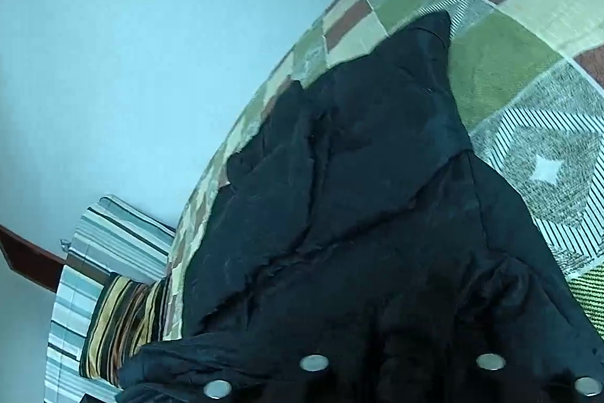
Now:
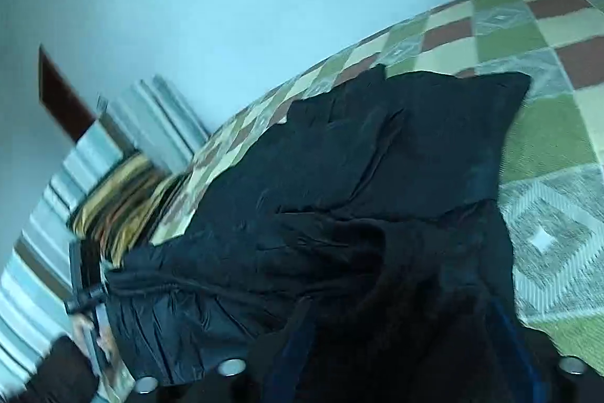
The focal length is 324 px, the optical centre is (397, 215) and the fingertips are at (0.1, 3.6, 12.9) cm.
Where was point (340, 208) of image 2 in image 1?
[303, 243]
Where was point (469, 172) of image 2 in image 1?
[425, 131]
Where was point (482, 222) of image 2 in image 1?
[468, 183]
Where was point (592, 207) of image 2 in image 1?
[585, 107]
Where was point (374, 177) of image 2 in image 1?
[325, 190]
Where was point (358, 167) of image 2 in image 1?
[304, 188]
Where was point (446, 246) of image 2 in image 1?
[439, 231]
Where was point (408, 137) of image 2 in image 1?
[342, 131]
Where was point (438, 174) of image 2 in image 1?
[390, 152]
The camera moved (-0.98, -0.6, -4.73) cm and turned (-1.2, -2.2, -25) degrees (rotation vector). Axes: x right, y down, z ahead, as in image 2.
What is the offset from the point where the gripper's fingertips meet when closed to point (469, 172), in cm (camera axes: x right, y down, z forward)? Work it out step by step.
In image 1: (425, 131)
Lens distortion: small
Corrected for the turn = (425, 131) rotated by (1.2, 2.2, 25) degrees = (472, 146)
Disparity in y = 146 - 172 = -26 px
Pixels from centre = 146 - 215 = -69 px
Depth = (focal length * move down - pixels from centre * move ahead) / disparity = (324 * (-0.6) - (-69) * (-4.73)) / (-26) = (-194.4 - 326.37) / (-26) = -520.77 / (-26) = 20.0 cm
Right of the camera ≈ 4.6 cm
Down from the camera ≈ -2.8 cm
From the fingertips = (right, down, depth) - fingertips = (4.6, -2.8, 20.0) - (0.1, 3.6, 12.9) = (4.5, -6.4, 7.1) cm
Between the fingers? no
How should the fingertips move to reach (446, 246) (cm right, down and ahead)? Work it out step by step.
In image 1: (439, 231)
Lens distortion: small
Corrected for the turn = (439, 231) rotated by (1.2, 2.2, 25) degrees = (442, 243)
Disparity in x = 442 - 446 = -4 px, too small to triangulate
Depth by eye ≈ 18.2 cm
Right of the camera = (x - centre x) * depth / focal length = (446 - 397) * 18.2 / 324 = 2.8 cm
Down from the camera = (y - centre y) * depth / focal length = (246 - 215) * 18.2 / 324 = 1.7 cm
From the fingertips = (right, down, depth) - fingertips = (2.8, 1.7, 18.2) - (0.1, 3.6, 12.9) = (2.7, -1.9, 5.3) cm
Between the fingers? no
